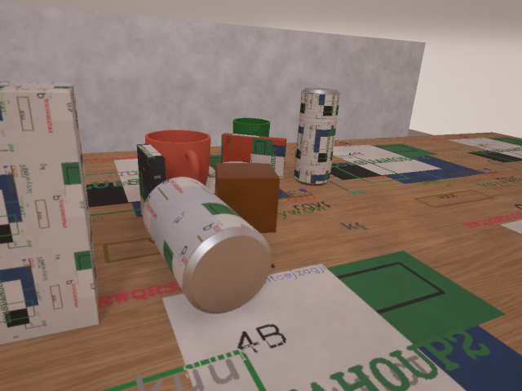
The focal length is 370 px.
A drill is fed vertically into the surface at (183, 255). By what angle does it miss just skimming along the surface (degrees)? Roughly 27°.
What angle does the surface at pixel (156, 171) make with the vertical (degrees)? Roughly 0°.
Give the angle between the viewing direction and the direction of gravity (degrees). Roughly 69°.
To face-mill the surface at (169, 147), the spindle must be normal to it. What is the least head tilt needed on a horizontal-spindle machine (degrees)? Roughly 0°.
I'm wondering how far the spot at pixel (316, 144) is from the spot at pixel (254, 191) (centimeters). Roughly 18 centimeters.
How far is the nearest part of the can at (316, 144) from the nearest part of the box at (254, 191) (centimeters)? Roughly 12 centimeters.
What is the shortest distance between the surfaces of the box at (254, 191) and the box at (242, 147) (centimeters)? Roughly 14 centimeters.
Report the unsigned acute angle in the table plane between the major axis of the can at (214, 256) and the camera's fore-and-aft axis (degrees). Roughly 30°.
